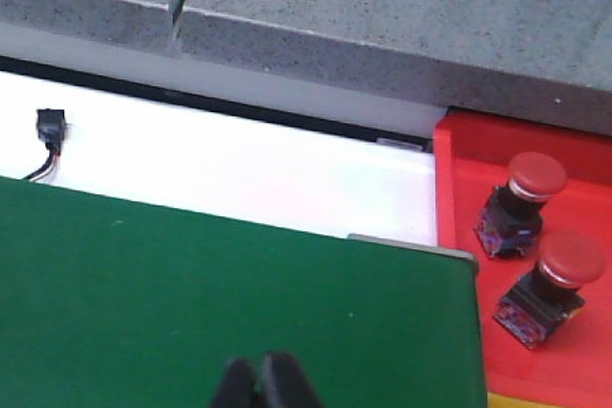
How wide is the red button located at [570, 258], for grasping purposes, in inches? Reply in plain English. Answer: From the image, the width of the red button located at [570, 258] is estimated at 1.4 inches.
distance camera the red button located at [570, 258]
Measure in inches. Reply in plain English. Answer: The red button located at [570, 258] sits 15.7 inches from the camera.
